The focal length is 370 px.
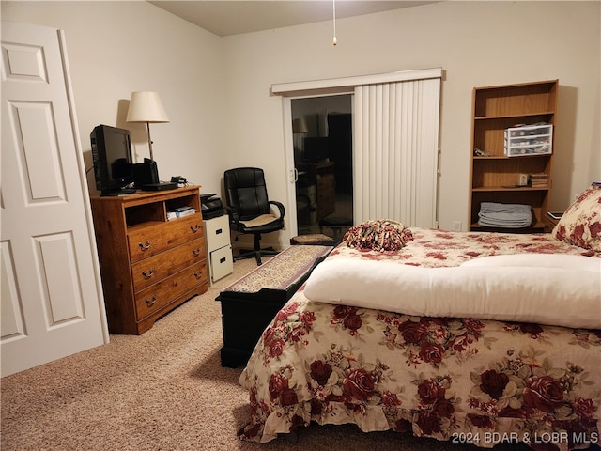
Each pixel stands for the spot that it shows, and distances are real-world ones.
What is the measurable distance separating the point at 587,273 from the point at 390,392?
0.79m

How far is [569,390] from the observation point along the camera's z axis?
1202 millimetres

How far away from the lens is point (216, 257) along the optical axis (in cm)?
360

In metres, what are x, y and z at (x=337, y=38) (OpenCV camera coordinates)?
(0.40, -2.01, 3.97)

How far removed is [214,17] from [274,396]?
369 centimetres

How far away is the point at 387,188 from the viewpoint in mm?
4090

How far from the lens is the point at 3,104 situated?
198cm

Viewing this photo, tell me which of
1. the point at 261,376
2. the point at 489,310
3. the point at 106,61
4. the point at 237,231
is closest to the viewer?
the point at 489,310

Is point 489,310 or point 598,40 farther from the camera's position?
point 598,40

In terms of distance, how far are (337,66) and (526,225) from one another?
2492 millimetres

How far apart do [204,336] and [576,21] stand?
161 inches

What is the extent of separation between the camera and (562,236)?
230cm

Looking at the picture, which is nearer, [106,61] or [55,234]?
[55,234]

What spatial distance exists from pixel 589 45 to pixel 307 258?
320 cm

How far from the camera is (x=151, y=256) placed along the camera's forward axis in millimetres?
2678

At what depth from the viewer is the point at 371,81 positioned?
12.7 feet

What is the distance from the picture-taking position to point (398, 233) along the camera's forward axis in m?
2.38

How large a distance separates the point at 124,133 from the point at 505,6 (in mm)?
3565

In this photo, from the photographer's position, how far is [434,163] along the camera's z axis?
385 centimetres

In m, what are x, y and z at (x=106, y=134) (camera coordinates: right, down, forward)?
(-1.33, -0.62, 2.53)

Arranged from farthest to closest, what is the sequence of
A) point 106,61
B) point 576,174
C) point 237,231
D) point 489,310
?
point 237,231
point 576,174
point 106,61
point 489,310

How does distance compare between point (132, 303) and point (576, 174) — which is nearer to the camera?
point (132, 303)

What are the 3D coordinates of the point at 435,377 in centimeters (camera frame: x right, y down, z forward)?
(48, 54, 131)
